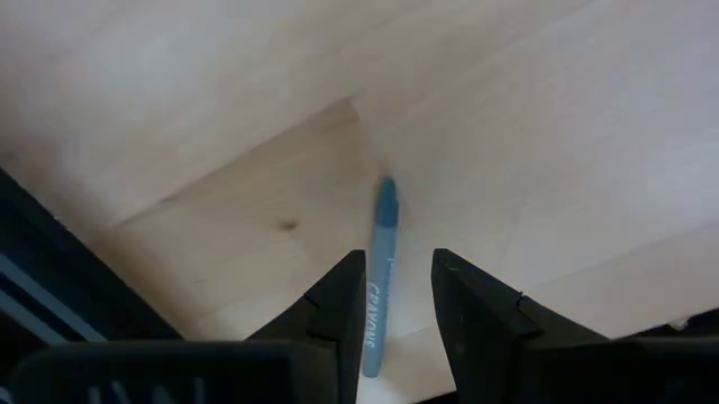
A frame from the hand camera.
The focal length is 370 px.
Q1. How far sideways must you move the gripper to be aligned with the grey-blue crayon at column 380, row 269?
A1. 0.4 centimetres left

